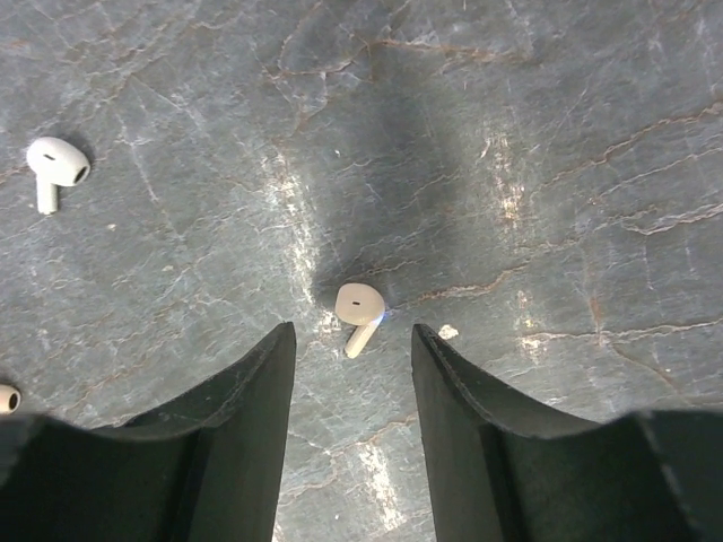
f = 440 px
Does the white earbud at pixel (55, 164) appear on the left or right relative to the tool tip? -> left
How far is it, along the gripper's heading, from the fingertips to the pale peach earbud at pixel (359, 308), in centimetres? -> 1.5 centimetres
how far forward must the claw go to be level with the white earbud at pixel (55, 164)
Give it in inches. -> 1.9 inches
